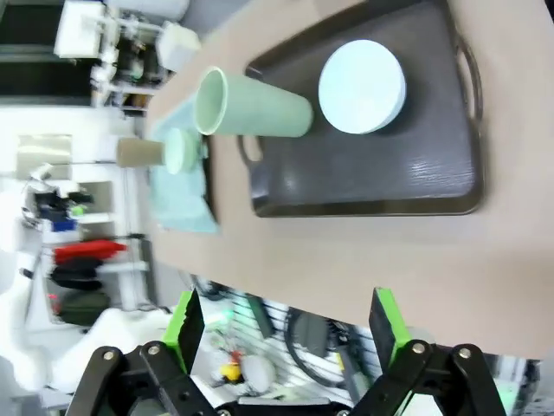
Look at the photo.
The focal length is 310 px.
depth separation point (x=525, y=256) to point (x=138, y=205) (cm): 369.8
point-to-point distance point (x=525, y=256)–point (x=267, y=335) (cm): 70.2
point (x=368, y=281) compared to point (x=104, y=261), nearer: point (x=368, y=281)
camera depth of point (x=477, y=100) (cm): 25.7
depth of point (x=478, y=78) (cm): 24.8
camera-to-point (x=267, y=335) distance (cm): 82.4
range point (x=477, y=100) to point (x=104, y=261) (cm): 412.3
